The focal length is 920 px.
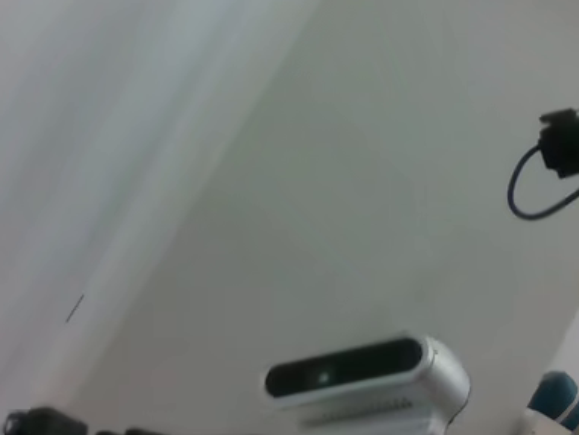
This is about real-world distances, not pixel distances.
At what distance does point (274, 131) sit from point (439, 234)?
0.330m

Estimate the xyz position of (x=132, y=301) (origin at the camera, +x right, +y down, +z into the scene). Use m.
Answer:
(-0.256, 0.138, 1.517)

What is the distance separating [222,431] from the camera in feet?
4.955

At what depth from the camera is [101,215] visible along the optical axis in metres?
1.090

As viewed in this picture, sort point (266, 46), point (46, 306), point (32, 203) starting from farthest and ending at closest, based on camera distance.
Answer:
point (266, 46) > point (46, 306) > point (32, 203)

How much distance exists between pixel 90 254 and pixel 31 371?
17.4 centimetres

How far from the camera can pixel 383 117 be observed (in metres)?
1.581

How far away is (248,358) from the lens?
1533mm

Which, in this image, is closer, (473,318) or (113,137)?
(113,137)

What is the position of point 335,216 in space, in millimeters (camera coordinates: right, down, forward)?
(77, -1, 1568)

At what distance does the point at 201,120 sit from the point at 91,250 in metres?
0.252

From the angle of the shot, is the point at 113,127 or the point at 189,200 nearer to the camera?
the point at 113,127

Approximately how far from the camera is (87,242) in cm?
110.1

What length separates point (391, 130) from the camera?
1.581 m

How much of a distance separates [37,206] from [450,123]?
0.884 meters

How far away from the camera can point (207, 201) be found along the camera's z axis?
1551 mm

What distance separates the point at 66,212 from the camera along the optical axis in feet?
3.193

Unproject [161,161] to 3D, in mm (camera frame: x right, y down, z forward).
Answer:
(-167, -72, 1201)

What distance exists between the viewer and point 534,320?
62.07 inches

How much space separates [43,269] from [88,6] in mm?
368

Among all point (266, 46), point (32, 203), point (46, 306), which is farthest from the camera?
point (266, 46)

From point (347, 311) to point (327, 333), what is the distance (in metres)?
0.050

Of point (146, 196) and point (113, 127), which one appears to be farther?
point (146, 196)
